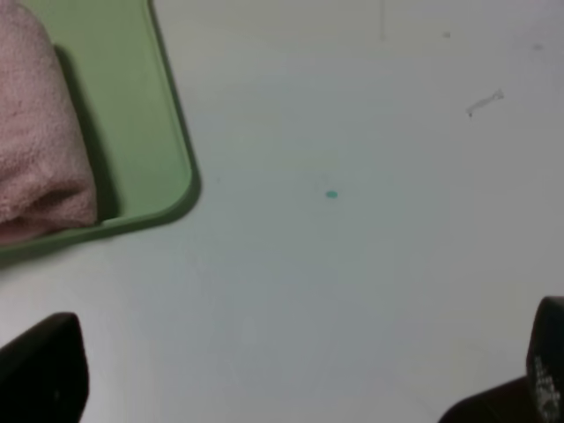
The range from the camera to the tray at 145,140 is 41.1 centimeters.
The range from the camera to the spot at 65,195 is 34.6 centimeters.
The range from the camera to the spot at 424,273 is 37.7 centimeters.
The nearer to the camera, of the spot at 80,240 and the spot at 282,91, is the spot at 80,240.
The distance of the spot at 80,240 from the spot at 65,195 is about 3.9 centimeters.
